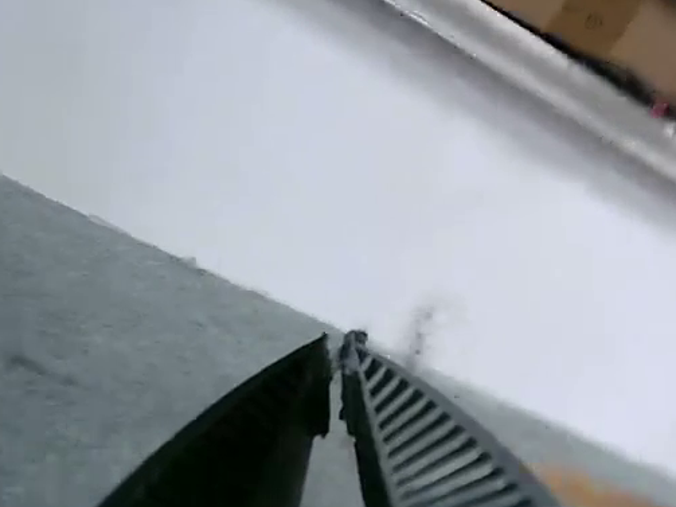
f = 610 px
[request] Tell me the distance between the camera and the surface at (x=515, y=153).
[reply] roughly 450mm
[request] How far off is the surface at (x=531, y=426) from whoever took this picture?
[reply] roughly 528mm
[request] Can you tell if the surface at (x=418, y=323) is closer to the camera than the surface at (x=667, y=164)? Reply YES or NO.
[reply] NO
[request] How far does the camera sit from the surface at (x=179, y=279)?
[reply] roughly 459mm
